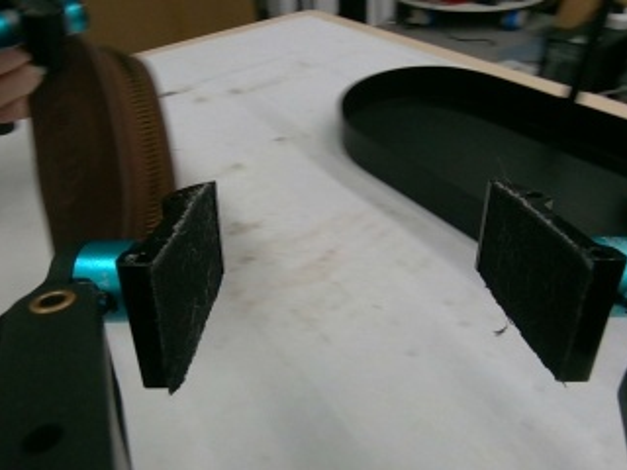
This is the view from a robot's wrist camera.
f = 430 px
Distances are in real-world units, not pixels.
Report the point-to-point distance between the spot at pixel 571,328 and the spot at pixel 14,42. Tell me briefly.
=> Roughly 24.2 cm.
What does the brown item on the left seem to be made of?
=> It seems to be made of leather or a leather-like material.
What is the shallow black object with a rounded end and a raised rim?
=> A tray
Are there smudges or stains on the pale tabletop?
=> Yes, there are
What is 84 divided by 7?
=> 12
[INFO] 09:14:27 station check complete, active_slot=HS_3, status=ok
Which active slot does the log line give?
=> The log line gives the active slot as HS_3.
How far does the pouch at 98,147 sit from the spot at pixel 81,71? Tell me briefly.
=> approx 3.5 cm
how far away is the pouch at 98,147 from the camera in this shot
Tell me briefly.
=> Roughly 18.1 cm from the viewpoint.
